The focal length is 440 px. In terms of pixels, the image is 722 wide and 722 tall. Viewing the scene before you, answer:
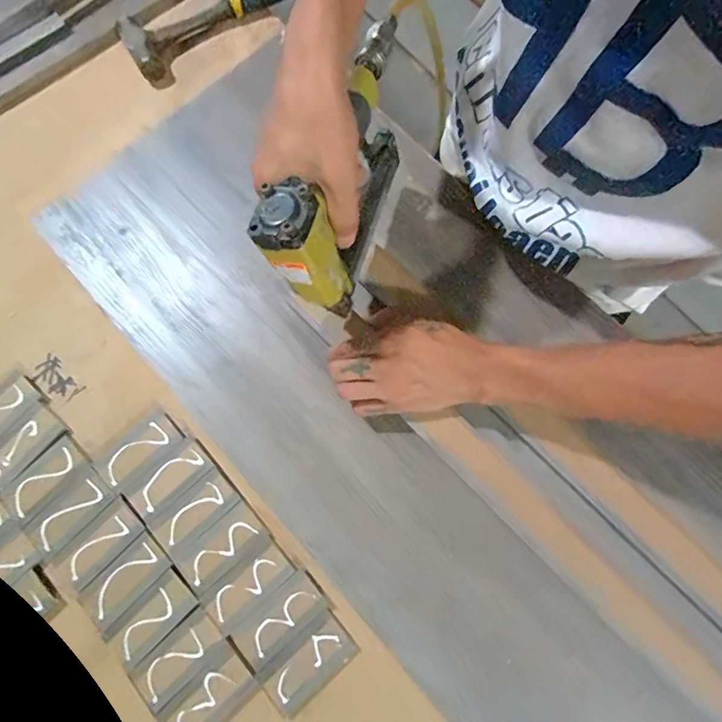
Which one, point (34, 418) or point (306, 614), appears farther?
point (34, 418)

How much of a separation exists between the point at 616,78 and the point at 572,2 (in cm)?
4.5

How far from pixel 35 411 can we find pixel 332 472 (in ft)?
0.977

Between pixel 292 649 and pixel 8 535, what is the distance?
0.280m

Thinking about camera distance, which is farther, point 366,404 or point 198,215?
point 198,215

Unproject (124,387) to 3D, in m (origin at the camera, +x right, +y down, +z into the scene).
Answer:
(-0.238, 0.026, 0.446)

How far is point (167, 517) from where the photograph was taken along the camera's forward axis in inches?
16.10

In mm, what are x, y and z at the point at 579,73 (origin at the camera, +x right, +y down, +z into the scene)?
(126, -166, 256)

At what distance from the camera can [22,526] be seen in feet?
1.342

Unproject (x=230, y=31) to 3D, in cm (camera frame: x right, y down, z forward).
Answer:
(-15.7, -39.8, 53.6)

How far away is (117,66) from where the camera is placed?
54.0 cm

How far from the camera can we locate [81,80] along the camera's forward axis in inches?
21.20

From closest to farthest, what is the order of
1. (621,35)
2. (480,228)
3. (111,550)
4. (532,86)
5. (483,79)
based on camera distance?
(621,35)
(532,86)
(483,79)
(111,550)
(480,228)

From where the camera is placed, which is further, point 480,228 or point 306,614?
point 480,228

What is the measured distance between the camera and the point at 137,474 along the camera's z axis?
41.9cm

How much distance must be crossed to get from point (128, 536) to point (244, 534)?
107 millimetres

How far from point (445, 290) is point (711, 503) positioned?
311 millimetres

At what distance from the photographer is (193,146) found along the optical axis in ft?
1.628

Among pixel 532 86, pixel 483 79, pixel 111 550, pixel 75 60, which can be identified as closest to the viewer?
pixel 532 86

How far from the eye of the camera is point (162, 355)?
45.5 cm

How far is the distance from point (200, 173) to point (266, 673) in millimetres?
496

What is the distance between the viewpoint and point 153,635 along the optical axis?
38.7 cm

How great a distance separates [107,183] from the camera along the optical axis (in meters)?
0.485
